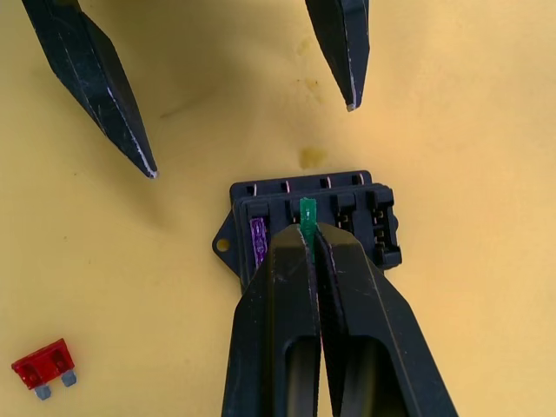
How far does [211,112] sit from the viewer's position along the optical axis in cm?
15.3

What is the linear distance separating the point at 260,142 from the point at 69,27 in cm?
8.2

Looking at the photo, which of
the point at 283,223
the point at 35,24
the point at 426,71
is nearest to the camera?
the point at 35,24

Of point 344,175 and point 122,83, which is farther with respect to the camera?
point 344,175

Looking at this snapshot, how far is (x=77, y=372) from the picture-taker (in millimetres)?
134

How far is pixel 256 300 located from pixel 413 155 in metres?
0.132

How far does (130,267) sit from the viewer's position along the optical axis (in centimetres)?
14.0

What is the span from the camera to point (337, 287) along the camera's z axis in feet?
0.218

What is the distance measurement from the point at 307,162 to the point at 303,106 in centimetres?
2.7

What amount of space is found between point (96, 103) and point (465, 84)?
0.568ft

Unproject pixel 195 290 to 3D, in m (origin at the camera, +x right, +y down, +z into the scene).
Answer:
(-0.035, 0.036, 0.145)

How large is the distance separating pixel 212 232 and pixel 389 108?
10.5cm

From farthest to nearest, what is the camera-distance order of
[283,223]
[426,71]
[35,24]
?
[426,71]
[283,223]
[35,24]

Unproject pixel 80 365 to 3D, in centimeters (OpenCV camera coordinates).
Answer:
(-7.8, 6.4, 13.4)

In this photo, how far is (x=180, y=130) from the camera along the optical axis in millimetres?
149

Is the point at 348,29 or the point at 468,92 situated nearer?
the point at 348,29

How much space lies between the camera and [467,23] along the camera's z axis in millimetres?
180

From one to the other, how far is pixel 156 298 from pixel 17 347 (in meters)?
0.054

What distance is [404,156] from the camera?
0.168m

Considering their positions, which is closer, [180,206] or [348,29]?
[348,29]

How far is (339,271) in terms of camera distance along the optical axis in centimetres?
7.0

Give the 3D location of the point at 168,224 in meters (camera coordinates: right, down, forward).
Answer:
(-0.046, 0.008, 0.145)

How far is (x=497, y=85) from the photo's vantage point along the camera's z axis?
181 millimetres
